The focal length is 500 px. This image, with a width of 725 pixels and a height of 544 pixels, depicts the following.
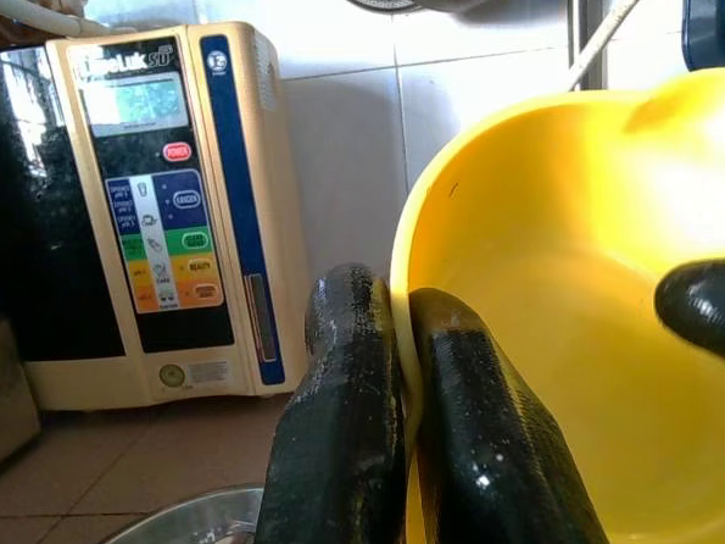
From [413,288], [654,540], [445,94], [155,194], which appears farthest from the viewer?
[445,94]

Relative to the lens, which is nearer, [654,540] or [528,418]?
[528,418]

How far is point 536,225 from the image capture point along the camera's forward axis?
0.153 meters

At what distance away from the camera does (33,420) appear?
37.8 cm

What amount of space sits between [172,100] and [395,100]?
237 mm

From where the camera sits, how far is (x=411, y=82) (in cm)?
49.6

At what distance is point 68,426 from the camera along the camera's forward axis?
410mm

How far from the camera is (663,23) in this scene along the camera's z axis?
1.541 feet

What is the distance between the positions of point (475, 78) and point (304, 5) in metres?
0.187

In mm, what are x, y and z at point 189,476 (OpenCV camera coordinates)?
(-118, 139, 330)

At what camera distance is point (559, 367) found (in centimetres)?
14.3

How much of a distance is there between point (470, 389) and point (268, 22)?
51.9 cm

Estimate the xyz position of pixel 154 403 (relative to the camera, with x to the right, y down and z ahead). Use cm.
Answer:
(-16.6, 10.5, 38.9)

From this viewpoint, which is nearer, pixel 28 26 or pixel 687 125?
pixel 687 125

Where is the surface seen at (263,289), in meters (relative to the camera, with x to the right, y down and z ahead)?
(-0.074, 0.013, 0.368)

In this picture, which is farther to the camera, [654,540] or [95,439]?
[95,439]

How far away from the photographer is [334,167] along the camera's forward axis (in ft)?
1.688

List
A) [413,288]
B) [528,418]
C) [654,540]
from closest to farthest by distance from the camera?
1. [528,418]
2. [413,288]
3. [654,540]

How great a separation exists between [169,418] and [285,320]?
0.448ft

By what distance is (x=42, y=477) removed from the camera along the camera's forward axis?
34.6 cm

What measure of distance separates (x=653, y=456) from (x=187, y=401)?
0.387 metres

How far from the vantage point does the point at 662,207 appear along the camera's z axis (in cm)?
15.0
